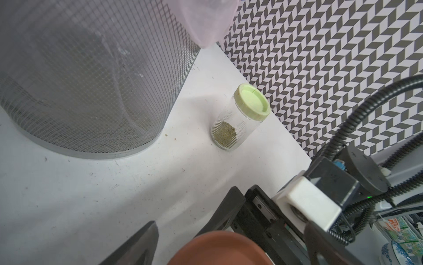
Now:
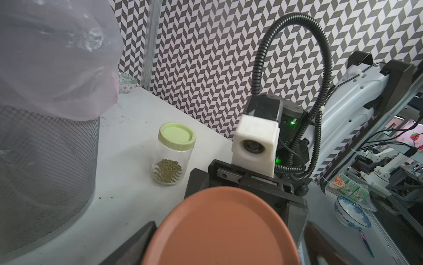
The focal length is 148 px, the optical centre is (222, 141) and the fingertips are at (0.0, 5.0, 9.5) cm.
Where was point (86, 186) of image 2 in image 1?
[164, 120]
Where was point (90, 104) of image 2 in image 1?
[212, 22]
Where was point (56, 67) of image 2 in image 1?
out of view
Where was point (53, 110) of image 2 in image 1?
[186, 16]
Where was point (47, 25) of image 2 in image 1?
out of view
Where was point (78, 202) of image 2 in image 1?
[153, 132]
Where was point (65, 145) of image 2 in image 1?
[168, 69]
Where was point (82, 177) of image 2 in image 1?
[165, 109]
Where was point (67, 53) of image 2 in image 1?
out of view
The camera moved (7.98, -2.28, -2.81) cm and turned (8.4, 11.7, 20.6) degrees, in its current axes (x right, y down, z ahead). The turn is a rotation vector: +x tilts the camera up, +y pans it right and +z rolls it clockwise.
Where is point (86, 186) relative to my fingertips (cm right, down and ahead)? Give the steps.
In image 1: (164, 120)
Lens distortion: small
Without the rotation = (164, 120) rotated by (-8.4, -11.7, -20.6) degrees = (126, 170)
Shift in x = 126 − 86 = 40 px
Pixels from centre = 126 − 222 = -96 px
Depth = (focal length × move right − pixels from centre × move ahead) ÷ shift = (148 × 7.98 − (-96) × (-2.81)) ÷ 40 = (1181.04 − 269.76) ÷ 40 = 911.28 ÷ 40 = 22.8 cm
Right of the camera ≈ -21.2 cm
Down from the camera ≈ 6.5 cm
Offset = (right, down, depth) − fingertips = (-21.2, 6.5, 22.8) − (0.0, 5.0, 9.5) = (-21.2, 1.5, 13.3) cm
Would the fingertips close on that exact spot? no
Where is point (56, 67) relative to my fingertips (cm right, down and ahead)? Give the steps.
In image 1: out of view, so can't triangulate
Estimated depth ≈ 11.0 cm
Right of the camera ≈ -12.4 cm
Down from the camera ≈ -5.1 cm
Offset = (right, down, depth) − fingertips = (-12.4, -5.1, 11.0) − (0.0, 5.0, 9.5) = (-12.4, -10.1, 1.5) cm
Would the fingertips close on that exact spot? no
